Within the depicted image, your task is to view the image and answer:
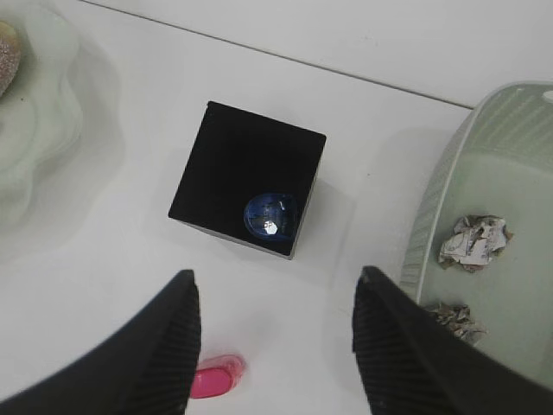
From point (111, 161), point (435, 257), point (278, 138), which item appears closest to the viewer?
point (278, 138)

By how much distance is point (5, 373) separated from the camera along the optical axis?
32.9cm

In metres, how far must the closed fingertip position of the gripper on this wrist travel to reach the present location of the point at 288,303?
0.218

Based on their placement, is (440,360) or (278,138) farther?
(278,138)

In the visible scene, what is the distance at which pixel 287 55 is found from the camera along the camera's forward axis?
36.4 centimetres

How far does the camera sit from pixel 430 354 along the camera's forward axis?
7.6 centimetres

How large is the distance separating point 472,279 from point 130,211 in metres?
0.274

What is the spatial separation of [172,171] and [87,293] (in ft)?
0.382

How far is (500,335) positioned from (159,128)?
0.312 meters

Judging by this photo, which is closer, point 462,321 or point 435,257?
point 462,321

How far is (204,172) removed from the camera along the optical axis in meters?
0.238

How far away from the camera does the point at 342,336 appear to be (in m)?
0.323

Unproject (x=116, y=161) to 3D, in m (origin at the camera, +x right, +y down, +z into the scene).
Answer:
(-0.135, -0.024, 0.355)

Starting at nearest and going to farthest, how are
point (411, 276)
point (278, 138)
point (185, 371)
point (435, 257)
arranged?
point (185, 371)
point (278, 138)
point (411, 276)
point (435, 257)

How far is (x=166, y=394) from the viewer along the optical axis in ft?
0.286

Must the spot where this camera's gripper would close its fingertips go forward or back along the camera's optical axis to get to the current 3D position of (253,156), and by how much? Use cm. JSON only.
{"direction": "forward", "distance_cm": 11.6}

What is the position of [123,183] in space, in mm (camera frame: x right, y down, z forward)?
(-127, -6, 352)

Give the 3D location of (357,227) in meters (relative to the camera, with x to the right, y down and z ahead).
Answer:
(0.063, 0.030, 0.337)

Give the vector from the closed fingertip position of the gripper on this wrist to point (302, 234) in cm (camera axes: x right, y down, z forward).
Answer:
(2.1, 1.0, 21.7)

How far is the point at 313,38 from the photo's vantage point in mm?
365

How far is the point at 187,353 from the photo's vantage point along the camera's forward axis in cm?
10.3

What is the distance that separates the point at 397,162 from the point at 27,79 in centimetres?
31.8

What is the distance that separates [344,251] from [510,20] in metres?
0.241

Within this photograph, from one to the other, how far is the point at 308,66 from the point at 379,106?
0.229 feet

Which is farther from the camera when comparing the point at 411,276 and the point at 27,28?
the point at 27,28

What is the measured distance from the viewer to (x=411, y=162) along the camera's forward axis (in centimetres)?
34.4

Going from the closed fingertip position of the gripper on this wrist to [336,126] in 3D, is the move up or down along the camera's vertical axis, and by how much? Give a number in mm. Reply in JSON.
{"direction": "up", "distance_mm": 79}
